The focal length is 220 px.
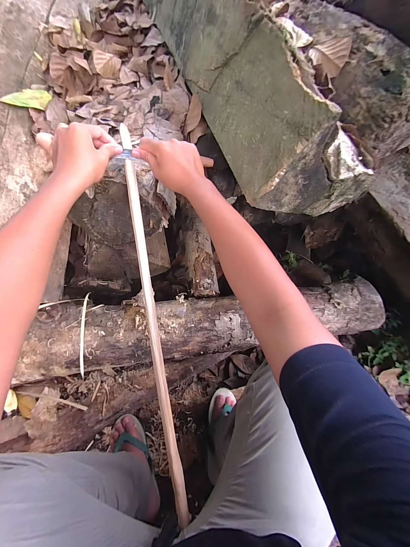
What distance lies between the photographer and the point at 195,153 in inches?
16.23

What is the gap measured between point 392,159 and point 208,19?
0.52 m

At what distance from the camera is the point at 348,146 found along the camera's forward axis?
1.366ft

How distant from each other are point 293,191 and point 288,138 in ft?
0.29

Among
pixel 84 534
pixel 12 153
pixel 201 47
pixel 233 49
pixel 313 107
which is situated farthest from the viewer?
pixel 12 153

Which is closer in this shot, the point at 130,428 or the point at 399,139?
the point at 399,139

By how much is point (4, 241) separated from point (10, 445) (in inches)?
24.80

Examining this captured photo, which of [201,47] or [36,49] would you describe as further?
[36,49]

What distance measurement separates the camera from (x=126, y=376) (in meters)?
0.69

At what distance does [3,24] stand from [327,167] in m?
1.12

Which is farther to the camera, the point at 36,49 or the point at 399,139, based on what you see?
the point at 36,49

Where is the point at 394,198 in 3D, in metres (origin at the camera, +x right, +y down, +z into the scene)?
(0.403, -0.160, 0.466)

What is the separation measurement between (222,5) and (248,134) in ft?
1.00

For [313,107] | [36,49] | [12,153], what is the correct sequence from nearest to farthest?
[313,107]
[12,153]
[36,49]

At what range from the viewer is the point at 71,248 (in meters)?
0.77

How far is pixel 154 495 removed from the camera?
1.903 feet

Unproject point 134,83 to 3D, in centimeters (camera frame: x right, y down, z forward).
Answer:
(-22.7, -61.0, 70.5)

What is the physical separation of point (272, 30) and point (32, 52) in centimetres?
86.5

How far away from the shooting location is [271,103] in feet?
1.17

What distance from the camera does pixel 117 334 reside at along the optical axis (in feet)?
1.98

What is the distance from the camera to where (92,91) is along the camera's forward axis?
72.7 centimetres

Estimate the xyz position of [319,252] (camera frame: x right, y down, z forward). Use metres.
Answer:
(0.648, -0.118, 1.238)

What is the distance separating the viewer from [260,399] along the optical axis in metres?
0.42
